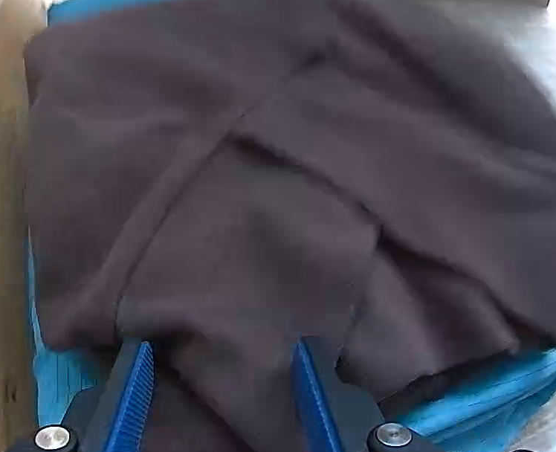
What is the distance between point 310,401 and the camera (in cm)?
9.3

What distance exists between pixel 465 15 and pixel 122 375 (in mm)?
440

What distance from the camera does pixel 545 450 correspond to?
0.179 m

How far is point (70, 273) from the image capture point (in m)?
0.132

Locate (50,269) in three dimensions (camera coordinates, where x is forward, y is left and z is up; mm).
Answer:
(133, 72, -14)

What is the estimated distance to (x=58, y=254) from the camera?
13.4 centimetres

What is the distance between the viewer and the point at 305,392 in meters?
0.097

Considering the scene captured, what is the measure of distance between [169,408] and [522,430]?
0.173 metres

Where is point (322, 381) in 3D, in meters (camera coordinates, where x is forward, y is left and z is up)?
(0.093, -0.010, -0.033)

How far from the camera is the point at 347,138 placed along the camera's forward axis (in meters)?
0.161

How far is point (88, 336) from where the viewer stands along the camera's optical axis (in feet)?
0.399

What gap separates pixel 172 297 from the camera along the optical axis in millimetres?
124

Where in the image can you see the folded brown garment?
(267, 169)

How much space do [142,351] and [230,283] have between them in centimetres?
3.4
